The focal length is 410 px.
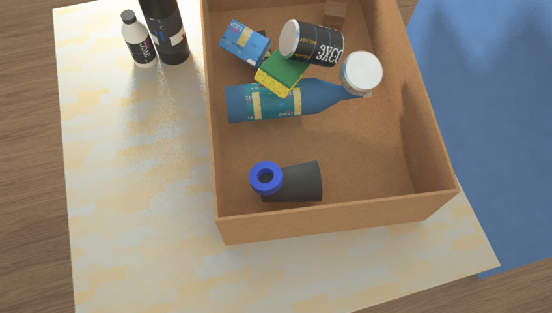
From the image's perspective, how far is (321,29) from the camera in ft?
2.561

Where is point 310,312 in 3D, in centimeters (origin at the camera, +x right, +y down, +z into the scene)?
(6.3, 28.3, 74.6)

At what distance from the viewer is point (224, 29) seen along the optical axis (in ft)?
3.336

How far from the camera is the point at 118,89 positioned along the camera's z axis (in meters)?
0.941

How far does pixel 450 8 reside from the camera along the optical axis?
4.164ft

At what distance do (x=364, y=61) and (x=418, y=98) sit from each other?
0.129 meters

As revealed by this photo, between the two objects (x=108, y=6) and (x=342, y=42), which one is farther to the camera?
(x=108, y=6)

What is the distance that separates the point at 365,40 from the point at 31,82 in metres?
1.529

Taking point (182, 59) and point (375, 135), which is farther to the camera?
point (182, 59)

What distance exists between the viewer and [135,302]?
2.453 feet

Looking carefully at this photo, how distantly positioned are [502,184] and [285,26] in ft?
2.838

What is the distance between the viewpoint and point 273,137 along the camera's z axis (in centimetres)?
89.2

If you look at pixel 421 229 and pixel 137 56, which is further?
pixel 137 56

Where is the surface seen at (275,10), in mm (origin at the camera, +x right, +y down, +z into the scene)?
(-1, -372, 1046)

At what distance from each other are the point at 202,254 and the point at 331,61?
451 millimetres

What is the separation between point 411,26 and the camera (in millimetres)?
1512

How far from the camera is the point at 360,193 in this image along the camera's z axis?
84.1cm
